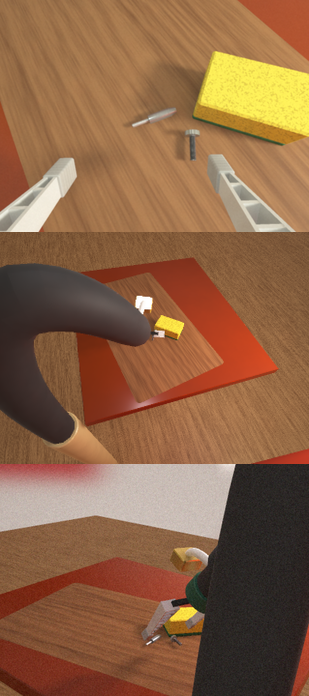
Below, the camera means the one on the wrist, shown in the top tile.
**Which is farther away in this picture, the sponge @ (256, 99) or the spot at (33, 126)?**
The spot at (33, 126)

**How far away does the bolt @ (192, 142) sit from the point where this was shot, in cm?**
17.1cm

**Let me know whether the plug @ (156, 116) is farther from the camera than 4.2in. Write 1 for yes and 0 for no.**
1

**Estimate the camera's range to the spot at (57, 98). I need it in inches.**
8.1in

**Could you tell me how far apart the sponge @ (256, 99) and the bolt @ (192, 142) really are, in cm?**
6.6cm

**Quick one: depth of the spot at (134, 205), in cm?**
16.3cm

